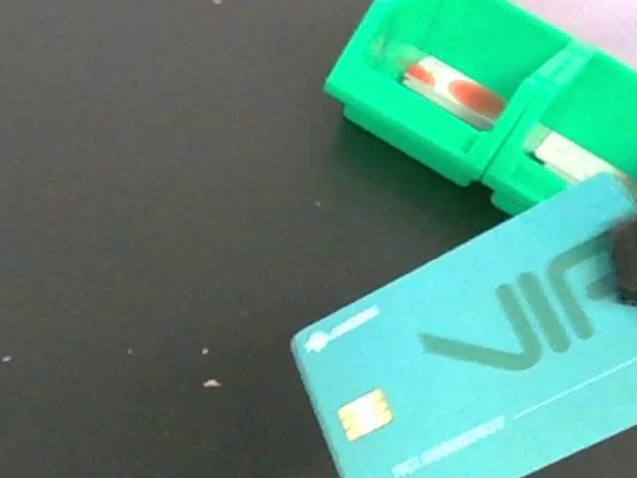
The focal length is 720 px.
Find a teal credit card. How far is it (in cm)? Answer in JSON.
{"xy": [499, 358], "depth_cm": 15.7}
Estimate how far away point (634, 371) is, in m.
0.146
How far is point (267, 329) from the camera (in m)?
0.338
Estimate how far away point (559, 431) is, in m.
0.148
